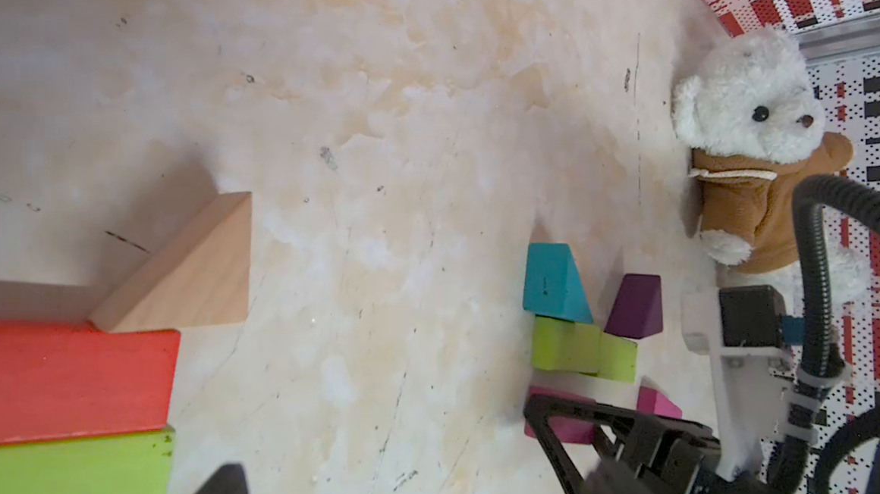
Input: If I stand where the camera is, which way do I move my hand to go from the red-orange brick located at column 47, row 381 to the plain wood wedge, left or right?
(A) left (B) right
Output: B
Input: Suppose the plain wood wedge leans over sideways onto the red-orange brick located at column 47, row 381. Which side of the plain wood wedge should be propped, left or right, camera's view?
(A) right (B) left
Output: B
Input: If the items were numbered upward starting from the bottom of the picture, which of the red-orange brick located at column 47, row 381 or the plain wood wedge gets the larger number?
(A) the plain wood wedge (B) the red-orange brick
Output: A
